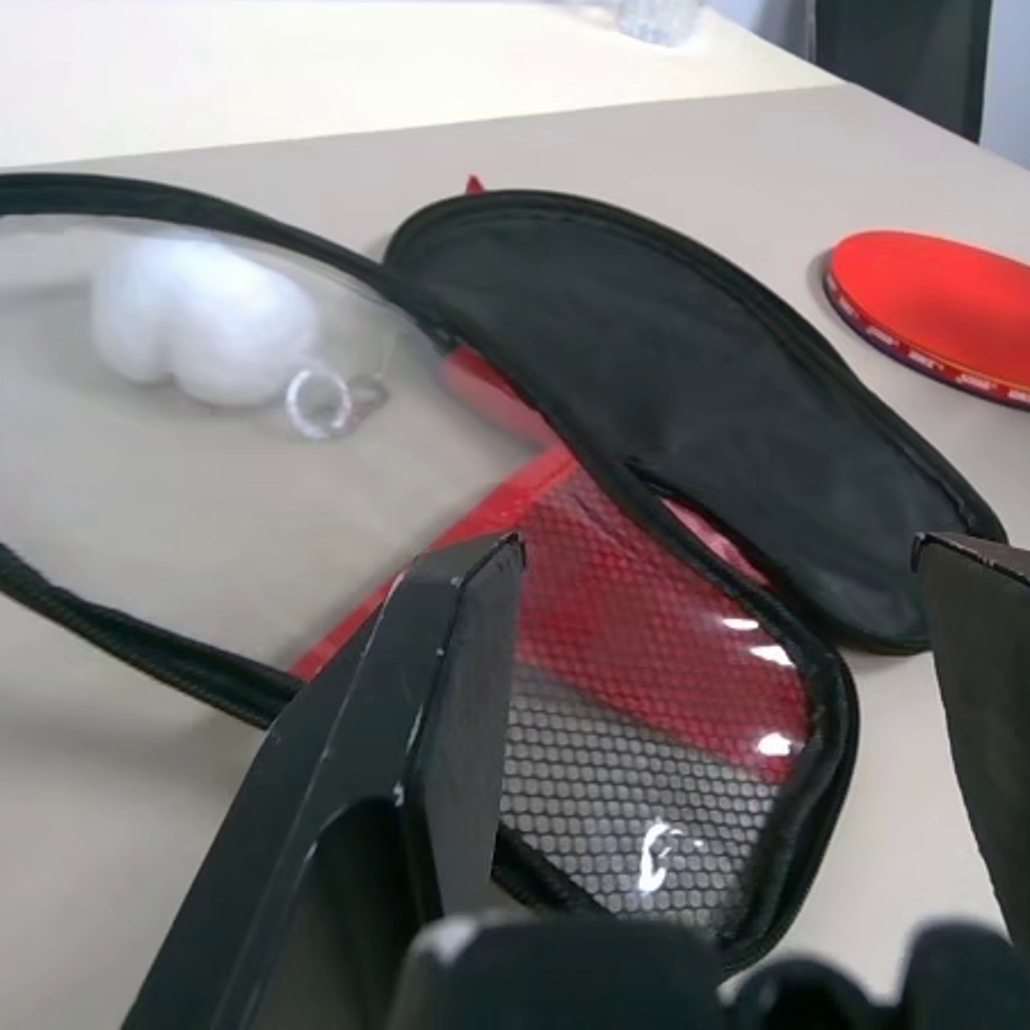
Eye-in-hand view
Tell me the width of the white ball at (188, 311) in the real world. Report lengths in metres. For the white ball at (188, 311), the width is 0.046 m.
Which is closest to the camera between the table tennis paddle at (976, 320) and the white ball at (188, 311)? In this photo, of the table tennis paddle at (976, 320) and the white ball at (188, 311), the one closer to the camera is the white ball.
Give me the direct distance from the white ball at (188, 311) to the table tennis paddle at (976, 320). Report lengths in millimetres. The table tennis paddle at (976, 320) lies at a distance from the white ball at (188, 311) of about 347 mm.
